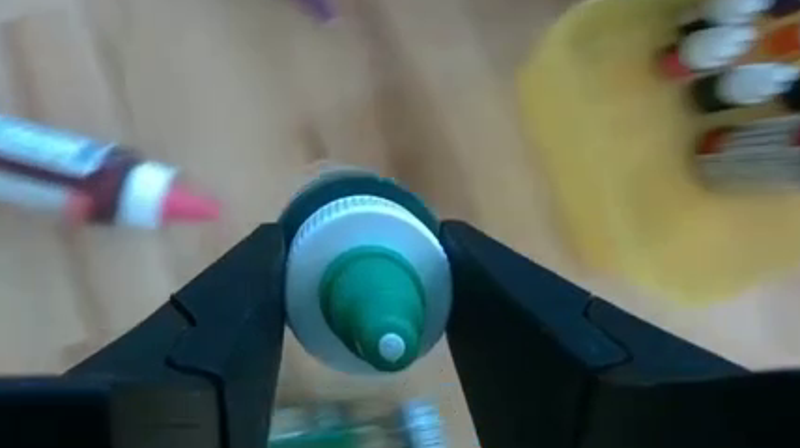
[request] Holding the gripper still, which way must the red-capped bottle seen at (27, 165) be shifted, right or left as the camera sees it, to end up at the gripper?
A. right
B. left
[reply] A. right
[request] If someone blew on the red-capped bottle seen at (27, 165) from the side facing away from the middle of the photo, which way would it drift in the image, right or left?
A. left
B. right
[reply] B. right
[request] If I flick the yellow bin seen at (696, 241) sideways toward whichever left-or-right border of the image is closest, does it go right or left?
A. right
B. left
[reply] A. right
